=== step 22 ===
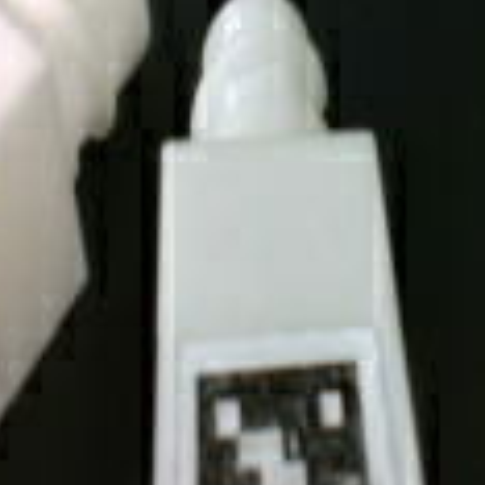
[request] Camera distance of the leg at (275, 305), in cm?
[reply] 8.1 centimeters
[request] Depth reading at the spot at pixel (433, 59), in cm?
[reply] 14.3 centimeters
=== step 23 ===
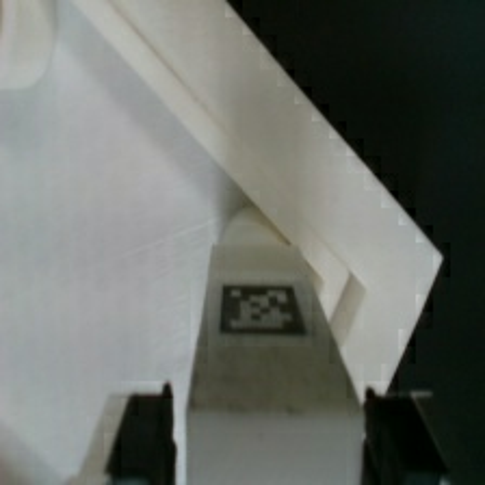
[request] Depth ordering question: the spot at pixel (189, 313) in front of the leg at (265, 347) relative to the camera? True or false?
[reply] false
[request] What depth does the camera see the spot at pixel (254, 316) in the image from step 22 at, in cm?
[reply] 8.1 centimeters
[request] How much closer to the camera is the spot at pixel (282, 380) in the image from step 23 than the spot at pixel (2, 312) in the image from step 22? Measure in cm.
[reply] 3.9 centimeters
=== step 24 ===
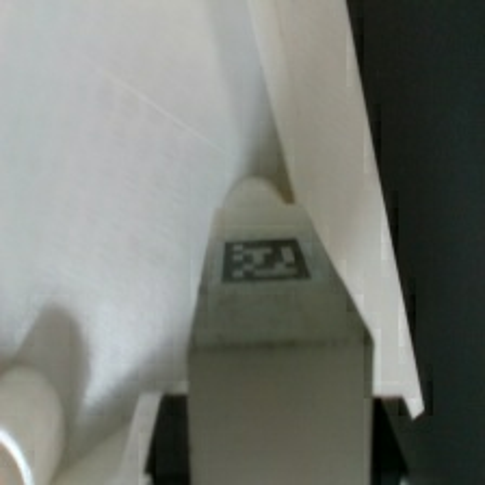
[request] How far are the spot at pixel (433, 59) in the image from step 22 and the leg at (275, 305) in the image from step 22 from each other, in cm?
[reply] 7.7 centimeters
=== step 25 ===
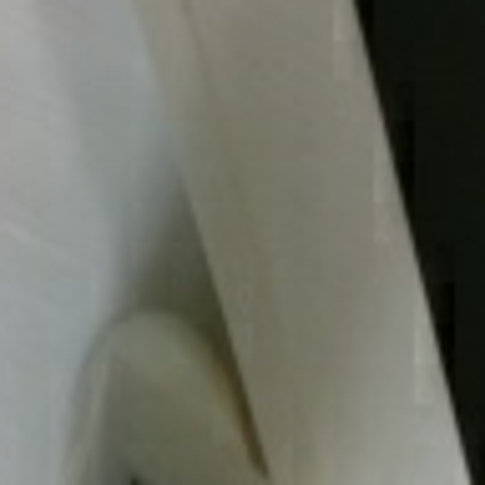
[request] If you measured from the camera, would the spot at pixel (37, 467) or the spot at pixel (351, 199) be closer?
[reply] the spot at pixel (351, 199)
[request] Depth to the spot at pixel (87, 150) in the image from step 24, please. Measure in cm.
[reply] 13.6 centimeters
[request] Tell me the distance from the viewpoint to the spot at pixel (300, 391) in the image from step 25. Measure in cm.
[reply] 11.9 centimeters
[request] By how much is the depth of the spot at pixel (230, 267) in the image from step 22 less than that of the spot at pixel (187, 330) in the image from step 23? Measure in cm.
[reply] 7.2 centimeters
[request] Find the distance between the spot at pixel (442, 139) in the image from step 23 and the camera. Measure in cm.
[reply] 14.3 centimeters
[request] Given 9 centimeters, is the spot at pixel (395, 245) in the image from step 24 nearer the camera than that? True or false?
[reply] false
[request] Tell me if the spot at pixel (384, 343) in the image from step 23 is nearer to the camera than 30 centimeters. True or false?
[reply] true
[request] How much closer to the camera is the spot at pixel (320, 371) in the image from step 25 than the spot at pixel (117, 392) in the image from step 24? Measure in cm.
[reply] 3.4 centimeters
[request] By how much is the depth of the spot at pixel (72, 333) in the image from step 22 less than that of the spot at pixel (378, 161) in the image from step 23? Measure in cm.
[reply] 2.8 centimeters
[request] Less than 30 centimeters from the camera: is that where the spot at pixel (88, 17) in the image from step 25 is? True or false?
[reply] true
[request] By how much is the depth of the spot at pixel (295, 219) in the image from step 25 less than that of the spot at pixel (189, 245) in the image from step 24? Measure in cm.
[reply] 2.7 centimeters
